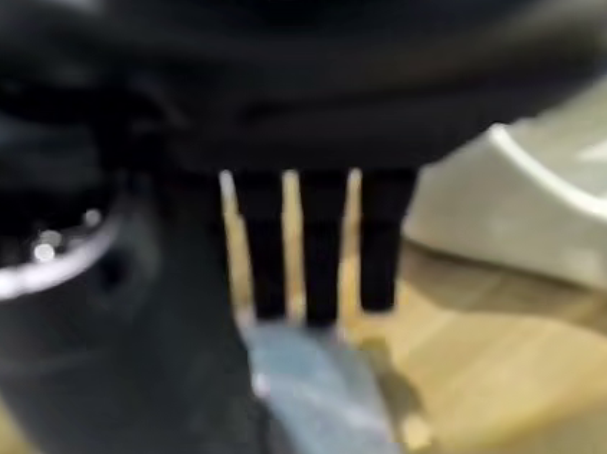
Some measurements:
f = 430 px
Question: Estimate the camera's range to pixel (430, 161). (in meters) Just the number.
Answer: 0.065

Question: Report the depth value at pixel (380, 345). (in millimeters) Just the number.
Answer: 160

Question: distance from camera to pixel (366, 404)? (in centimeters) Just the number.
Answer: 12.6

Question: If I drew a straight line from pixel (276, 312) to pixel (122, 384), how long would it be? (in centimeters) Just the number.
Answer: 8.5

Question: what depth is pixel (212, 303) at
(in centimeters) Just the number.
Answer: 6.5

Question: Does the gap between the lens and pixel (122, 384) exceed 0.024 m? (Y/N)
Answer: Y

